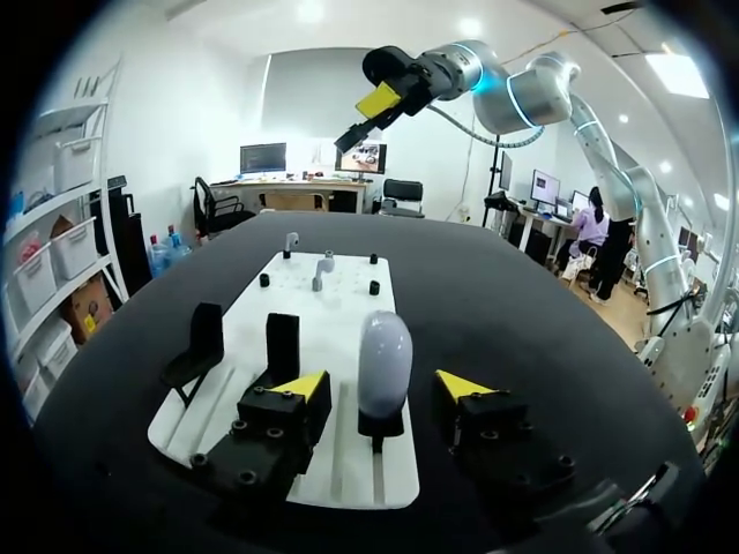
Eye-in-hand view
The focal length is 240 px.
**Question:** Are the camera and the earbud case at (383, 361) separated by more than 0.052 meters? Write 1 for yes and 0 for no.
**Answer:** 1

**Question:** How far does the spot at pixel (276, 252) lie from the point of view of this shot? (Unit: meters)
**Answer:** I'd say 0.349 meters.

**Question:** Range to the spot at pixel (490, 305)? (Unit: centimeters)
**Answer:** Close to 26.6 centimeters.

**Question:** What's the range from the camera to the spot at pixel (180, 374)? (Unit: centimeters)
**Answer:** 9.7 centimeters, roughly.

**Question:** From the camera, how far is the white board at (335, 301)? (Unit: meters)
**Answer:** Its depth is about 0.235 meters.

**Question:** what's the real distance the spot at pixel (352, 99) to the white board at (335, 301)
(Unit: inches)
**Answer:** I get 112.9 inches.

